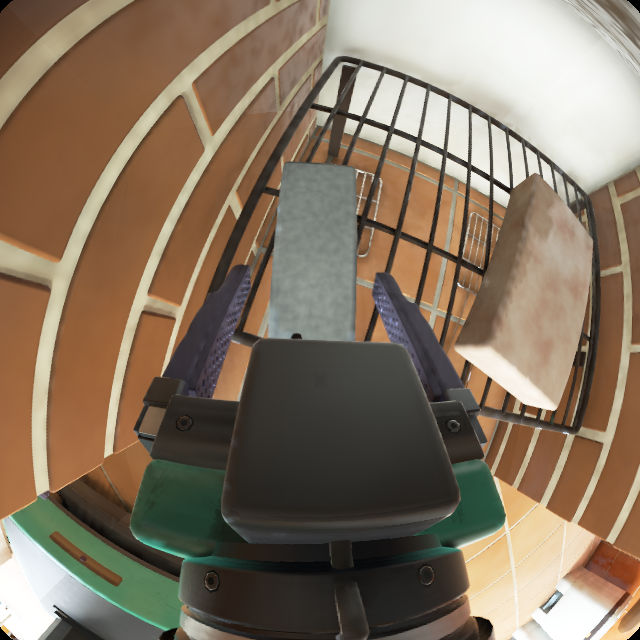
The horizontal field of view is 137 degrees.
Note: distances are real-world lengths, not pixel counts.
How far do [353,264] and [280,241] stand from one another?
0.147ft

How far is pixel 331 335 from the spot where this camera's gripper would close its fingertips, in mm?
40

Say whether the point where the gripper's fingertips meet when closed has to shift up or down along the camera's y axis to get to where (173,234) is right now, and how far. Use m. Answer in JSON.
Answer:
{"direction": "up", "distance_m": 0.033}

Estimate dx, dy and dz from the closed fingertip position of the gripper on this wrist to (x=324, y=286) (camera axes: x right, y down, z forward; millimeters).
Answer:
(7, 7, -16)

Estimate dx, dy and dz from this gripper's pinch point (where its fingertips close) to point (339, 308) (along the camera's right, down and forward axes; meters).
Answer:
(0.016, 0.019, -0.017)

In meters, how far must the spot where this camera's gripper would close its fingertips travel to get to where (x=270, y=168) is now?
0.11

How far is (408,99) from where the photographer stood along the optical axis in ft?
1.00

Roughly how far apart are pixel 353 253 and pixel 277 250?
45mm

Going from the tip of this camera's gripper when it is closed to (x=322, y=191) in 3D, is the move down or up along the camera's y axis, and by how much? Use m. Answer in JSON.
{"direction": "up", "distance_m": 0.055}

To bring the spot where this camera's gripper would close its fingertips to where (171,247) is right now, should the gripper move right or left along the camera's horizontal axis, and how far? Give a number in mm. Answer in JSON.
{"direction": "left", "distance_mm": 98}

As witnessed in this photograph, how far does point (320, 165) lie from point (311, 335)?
0.366 ft

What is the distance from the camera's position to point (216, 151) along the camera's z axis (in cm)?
16.5

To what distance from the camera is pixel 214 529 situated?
0.117 ft

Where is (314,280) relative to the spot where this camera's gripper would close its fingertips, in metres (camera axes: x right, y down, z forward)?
(0.002, 0.003, -0.017)

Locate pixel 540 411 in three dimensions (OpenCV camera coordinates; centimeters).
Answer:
(22.8, 9.5, 19.9)

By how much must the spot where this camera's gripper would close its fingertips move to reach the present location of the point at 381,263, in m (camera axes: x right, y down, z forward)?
(0.101, -0.063, 0.238)

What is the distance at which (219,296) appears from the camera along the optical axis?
123 mm

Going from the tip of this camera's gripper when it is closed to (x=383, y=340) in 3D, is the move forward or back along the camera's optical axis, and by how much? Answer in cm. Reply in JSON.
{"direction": "forward", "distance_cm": 22.8}

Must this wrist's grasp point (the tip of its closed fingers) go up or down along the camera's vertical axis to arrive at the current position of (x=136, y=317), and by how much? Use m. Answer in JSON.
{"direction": "down", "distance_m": 0.024}

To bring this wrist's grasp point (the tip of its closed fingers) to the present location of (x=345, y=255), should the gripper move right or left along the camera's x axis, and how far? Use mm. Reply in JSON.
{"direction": "right", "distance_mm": 20}
